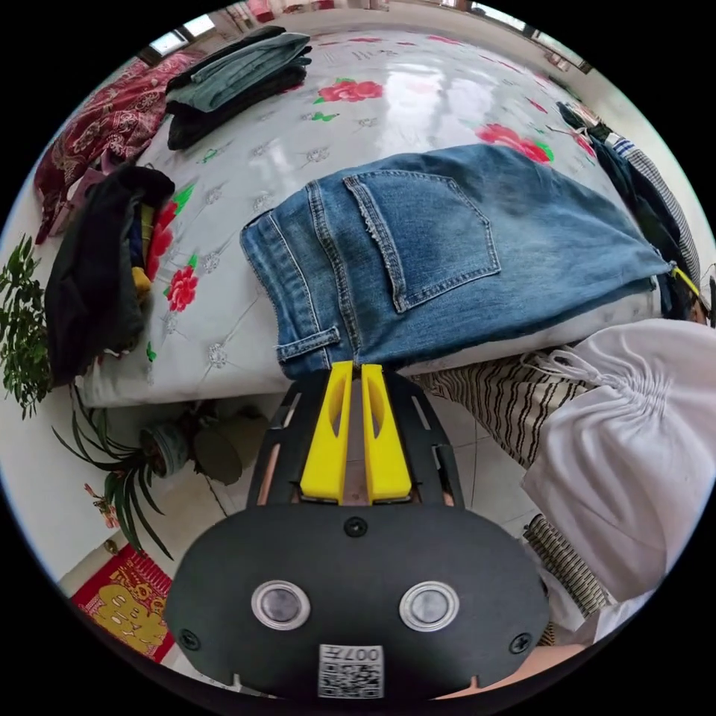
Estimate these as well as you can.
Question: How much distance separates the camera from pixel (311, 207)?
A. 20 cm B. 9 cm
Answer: A

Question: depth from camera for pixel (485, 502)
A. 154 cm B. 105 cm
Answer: B

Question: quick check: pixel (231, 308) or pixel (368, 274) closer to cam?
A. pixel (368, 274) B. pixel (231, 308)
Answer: A

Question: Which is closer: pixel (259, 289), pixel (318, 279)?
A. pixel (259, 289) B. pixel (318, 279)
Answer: B

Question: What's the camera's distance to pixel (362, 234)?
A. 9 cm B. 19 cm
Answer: B

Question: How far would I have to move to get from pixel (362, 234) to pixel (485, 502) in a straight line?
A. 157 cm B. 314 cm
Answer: A

